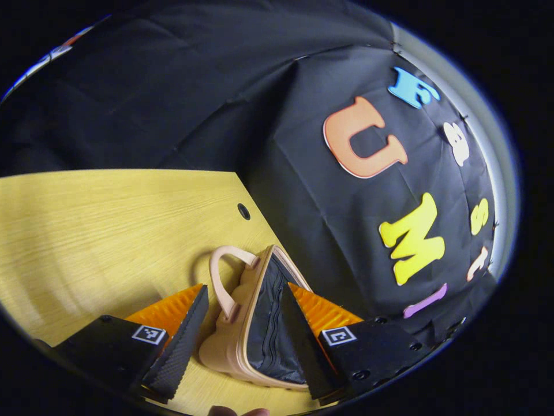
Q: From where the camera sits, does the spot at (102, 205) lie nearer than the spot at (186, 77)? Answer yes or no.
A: Yes.
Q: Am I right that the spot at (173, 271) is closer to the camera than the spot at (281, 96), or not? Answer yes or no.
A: Yes.
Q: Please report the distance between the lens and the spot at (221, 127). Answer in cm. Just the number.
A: 53.3
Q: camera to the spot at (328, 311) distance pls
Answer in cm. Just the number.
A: 9.5
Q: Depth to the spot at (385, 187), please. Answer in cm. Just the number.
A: 54.6
